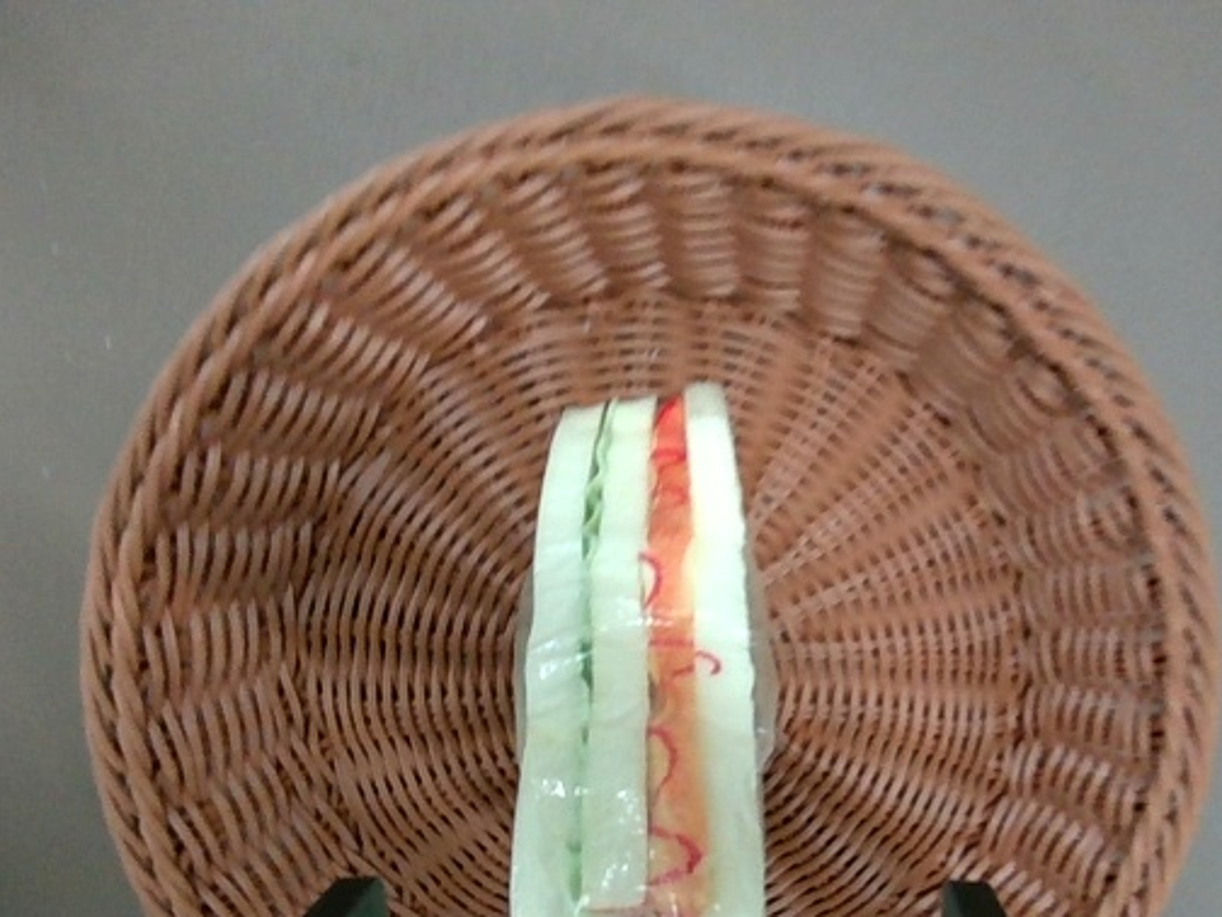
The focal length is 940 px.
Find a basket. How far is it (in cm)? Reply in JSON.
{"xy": [973, 508], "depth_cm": 28.1}
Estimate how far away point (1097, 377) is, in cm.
23.5
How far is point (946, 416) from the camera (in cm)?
27.3
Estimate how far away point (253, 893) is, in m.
0.26
